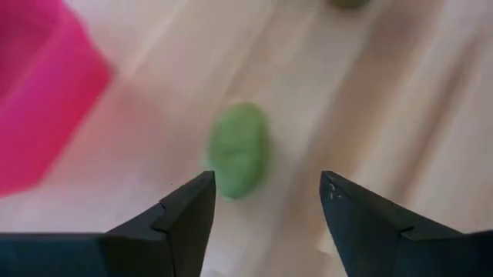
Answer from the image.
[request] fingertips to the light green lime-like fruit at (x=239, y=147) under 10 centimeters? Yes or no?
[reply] yes
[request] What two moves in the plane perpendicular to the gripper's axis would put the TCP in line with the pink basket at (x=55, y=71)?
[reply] left: 0.112 meters, up: 0.045 meters
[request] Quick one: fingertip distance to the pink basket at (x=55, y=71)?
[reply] approximately 0.127 meters
